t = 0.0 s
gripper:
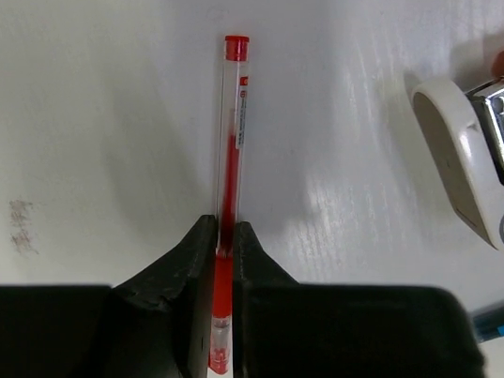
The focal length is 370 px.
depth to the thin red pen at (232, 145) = 14.0 cm
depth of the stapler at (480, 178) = 11.5 cm
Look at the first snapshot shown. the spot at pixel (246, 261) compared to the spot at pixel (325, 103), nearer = The spot at pixel (246, 261)
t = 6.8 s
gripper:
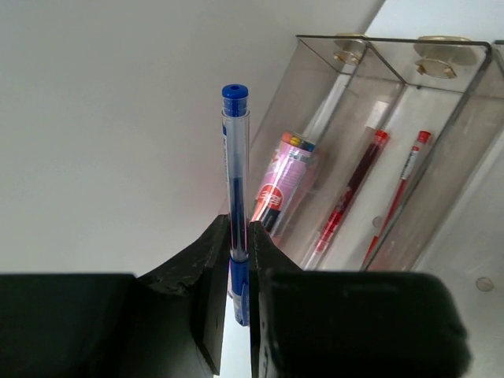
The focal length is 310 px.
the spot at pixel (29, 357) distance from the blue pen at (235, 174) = 8.6 cm
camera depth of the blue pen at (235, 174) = 11.1 cm
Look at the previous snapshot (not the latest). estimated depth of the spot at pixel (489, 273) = 15.8 cm
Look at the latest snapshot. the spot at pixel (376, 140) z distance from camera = 25.1 cm
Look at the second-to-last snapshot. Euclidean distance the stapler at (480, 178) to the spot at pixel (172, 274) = 9.7 cm
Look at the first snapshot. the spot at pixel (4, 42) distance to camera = 12.8 cm
